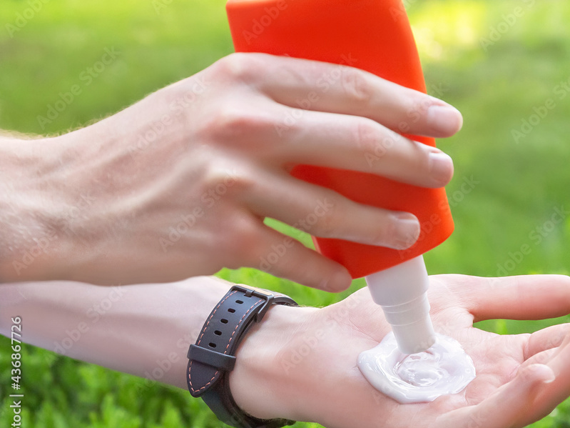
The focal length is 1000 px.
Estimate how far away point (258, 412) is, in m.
0.47
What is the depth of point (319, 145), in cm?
34.8
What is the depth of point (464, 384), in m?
0.43
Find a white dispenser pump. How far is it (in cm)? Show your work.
Pixel: (405, 304)
Endpoints: (394, 266), (419, 351)
Span in pixels = sqrt((419 - 394)^2 + (351 - 266)^2) = 89 px
True span: about 3.6 cm
Depth = focal length * true span / span in pixels = 1000 * 3.6 / 89 = 40.4 cm
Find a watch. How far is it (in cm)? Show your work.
Pixel: (222, 355)
Endpoints: (222, 421), (237, 285)
Span in pixels = sqrt((237 - 222)^2 + (421 - 285)^2) = 137 px
True span: about 6.3 cm
Depth = focal length * true span / span in pixels = 1000 * 6.3 / 137 = 46.0 cm
